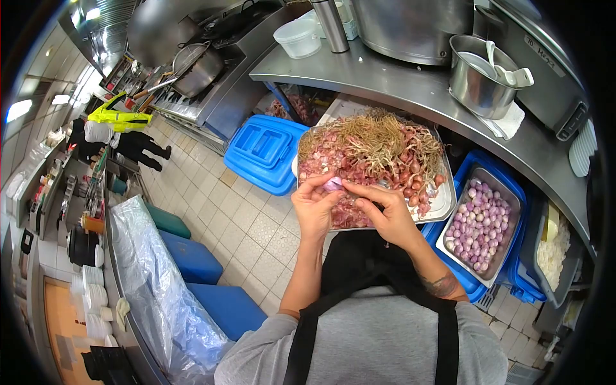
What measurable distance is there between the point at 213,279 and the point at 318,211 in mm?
1370

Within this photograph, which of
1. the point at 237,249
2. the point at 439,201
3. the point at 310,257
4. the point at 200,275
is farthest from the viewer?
the point at 237,249

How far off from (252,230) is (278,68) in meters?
1.132

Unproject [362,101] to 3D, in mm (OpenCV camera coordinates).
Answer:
(227, -359, 631)

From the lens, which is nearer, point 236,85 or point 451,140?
point 451,140

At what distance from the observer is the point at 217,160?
6.084ft

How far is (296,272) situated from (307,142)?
16.28 inches

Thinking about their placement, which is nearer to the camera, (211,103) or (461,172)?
(461,172)

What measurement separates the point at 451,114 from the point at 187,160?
2.609 m

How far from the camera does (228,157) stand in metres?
0.933

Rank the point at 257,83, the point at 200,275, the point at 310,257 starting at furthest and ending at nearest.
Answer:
the point at 200,275, the point at 257,83, the point at 310,257

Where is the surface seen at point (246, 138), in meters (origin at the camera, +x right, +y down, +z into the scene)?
(-0.258, -0.297, 0.895)

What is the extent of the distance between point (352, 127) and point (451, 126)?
0.937ft

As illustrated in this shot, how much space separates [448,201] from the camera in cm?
42.8

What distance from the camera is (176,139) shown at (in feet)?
8.411

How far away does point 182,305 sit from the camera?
0.710 m

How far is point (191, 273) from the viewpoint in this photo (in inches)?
44.02

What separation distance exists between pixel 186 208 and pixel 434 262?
2.151 m

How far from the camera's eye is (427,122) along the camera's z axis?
49.4cm

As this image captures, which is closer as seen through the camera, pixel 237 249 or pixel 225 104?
pixel 225 104

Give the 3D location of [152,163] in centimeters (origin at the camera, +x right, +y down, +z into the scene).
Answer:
(-244.3, -59.7, 253.9)

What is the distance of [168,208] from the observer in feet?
6.666

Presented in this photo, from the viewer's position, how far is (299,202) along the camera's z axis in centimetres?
32.9
